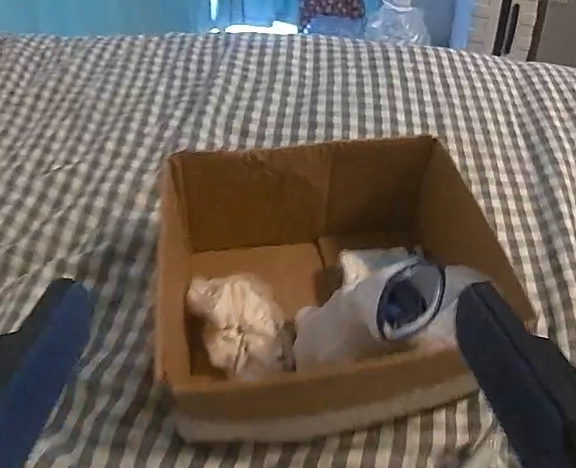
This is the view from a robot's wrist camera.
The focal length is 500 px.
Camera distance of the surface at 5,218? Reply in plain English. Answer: Looks like 41.2cm.
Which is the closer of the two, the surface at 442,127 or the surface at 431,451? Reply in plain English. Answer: The surface at 431,451, I think.
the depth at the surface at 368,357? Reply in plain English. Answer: 26.8cm from the camera.
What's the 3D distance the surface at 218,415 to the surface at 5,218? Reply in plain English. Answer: Roughly 29.8cm.
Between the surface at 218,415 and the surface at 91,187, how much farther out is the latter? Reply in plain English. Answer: Close to 19.7cm.
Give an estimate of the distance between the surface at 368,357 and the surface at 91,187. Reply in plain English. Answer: Best guess: 31.1cm.
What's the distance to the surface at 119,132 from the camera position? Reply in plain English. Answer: Somewhere near 50.9cm.
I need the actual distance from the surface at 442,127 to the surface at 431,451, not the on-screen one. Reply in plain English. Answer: 34.8cm or so.
